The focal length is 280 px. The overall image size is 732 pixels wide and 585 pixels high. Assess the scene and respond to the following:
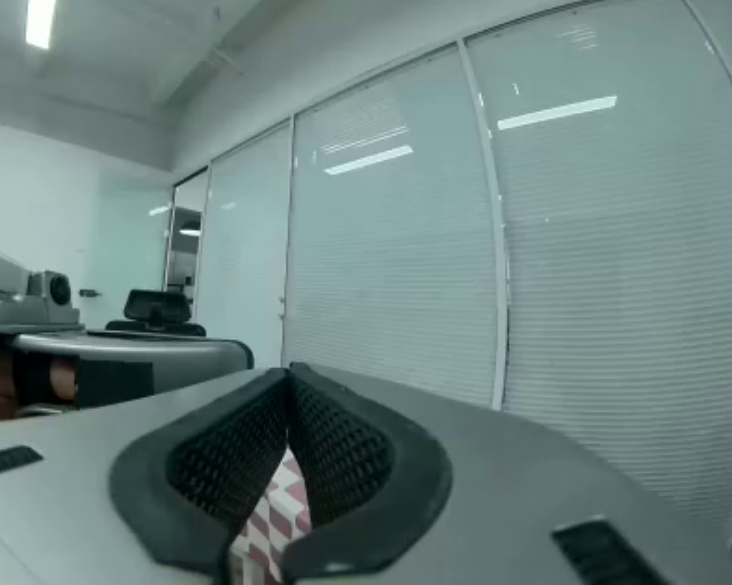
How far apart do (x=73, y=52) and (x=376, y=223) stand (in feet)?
11.109

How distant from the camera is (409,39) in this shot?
1094 mm

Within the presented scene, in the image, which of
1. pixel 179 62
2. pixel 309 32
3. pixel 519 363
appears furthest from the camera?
pixel 179 62

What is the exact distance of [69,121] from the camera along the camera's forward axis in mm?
1414

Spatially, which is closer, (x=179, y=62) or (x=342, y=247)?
(x=342, y=247)

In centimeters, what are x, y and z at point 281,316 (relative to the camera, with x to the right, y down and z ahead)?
(-46.6, 14.7, 155.3)

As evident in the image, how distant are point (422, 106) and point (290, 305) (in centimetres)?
121.4

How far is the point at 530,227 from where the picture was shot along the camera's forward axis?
0.950 meters

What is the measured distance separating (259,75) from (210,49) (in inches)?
23.67

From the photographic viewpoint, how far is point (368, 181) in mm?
1276

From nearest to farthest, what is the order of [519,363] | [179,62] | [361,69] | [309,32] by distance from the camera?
[519,363], [361,69], [309,32], [179,62]

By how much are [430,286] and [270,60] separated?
2094 millimetres

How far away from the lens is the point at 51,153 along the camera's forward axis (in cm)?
134.0

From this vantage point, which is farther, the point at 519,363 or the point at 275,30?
the point at 275,30

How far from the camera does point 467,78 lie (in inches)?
39.24

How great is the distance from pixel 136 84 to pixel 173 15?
1242mm

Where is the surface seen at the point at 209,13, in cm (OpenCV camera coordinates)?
(-115.2, -222.2, 129.7)

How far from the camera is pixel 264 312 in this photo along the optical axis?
1.629 meters

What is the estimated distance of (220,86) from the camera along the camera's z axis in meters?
2.030

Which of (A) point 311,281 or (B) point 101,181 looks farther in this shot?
(B) point 101,181

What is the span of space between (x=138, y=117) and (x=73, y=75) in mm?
921

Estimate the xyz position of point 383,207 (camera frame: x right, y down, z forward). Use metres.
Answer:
(0.089, -0.379, 1.244)

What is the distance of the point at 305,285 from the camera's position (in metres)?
1.481
